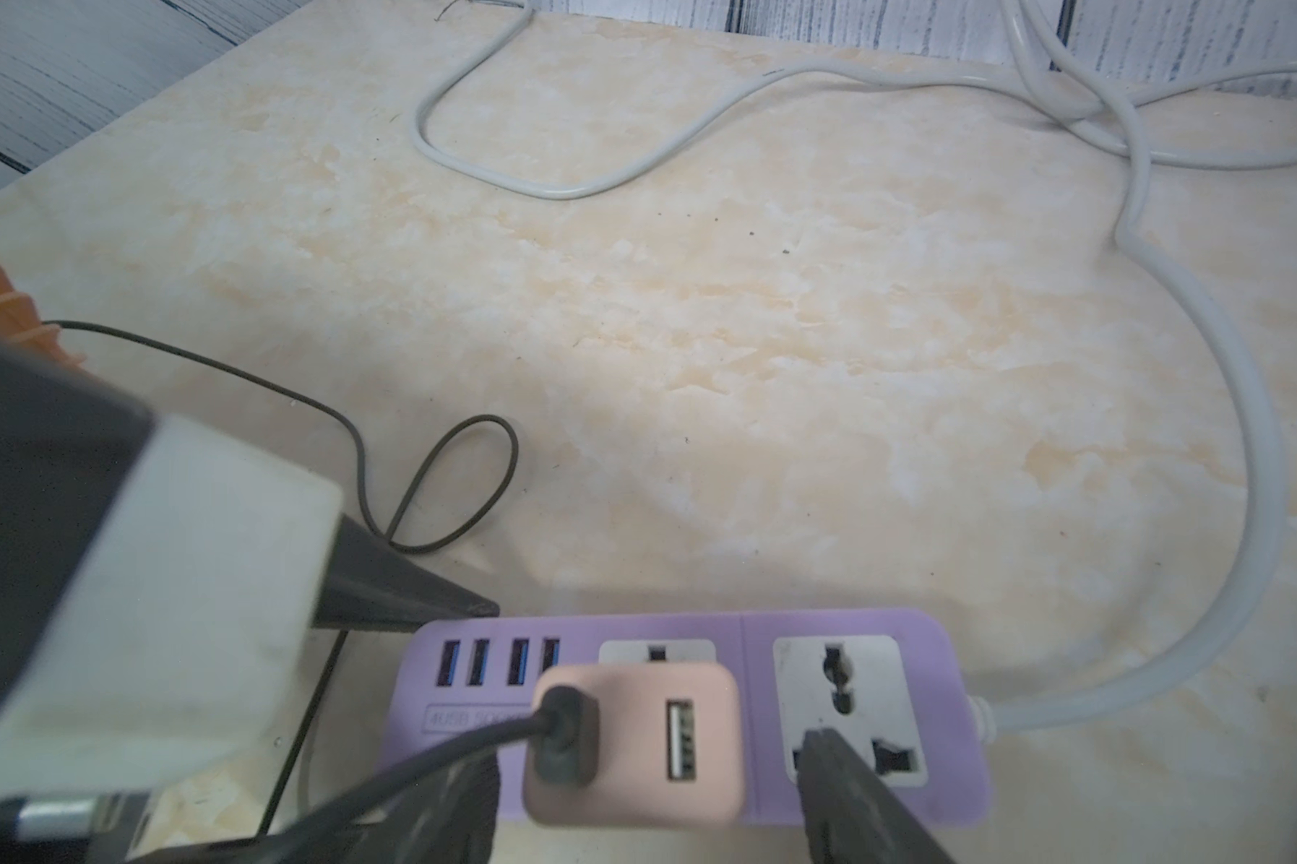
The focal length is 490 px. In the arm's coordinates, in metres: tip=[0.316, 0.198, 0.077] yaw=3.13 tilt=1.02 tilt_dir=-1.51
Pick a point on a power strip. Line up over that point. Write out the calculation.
Power strip: pixel (859, 672)
Going straight down, the gripper lands at: (650, 729)
Error right in the picture ~ 0.048 m
Error up in the picture ~ 0.013 m
Picture right, in the arm's axes = (cos(yaw), sin(yaw)) = (cos(3.13), sin(3.13)) = (-1.000, 0.012)
Picture up, in the arm's axes = (-sin(yaw), cos(yaw)) = (-0.012, -1.000)
Move = error right * picture right + error up * picture up = 0.048 * (-1.000, 0.012) + 0.013 * (-0.012, -1.000) = (-0.048, -0.012) m
New position = tip + move = (0.316, 0.198) + (-0.048, -0.012) = (0.268, 0.186) m
Length of the move = sqrt((-0.048)**2 + (-0.012)**2) = 0.049 m
Already lined up (within 0.02 m)? 0.049 >= 0.02, so no
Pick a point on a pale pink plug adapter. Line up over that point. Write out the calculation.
Pale pink plug adapter: pixel (671, 769)
Going straight down, the gripper lands at: (650, 729)
Error right in the picture ~ 0.005 m
Error up in the picture ~ -0.006 m
Picture right, in the arm's axes = (cos(yaw), sin(yaw)) = (cos(3.13), sin(3.13)) = (-1.000, 0.012)
Picture up, in the arm's axes = (-sin(yaw), cos(yaw)) = (-0.012, -1.000)
Move = error right * picture right + error up * picture up = 0.005 * (-1.000, 0.012) + (-0.006) * (-0.012, -1.000) = (-0.005, 0.006) m
New position = tip + move = (0.316, 0.198) + (-0.005, 0.006) = (0.311, 0.204) m
Length of the move = sqrt((-0.005)**2 + 0.006**2) = 0.008 m
Already lined up (within 0.02 m)? 0.008 < 0.02, so yes
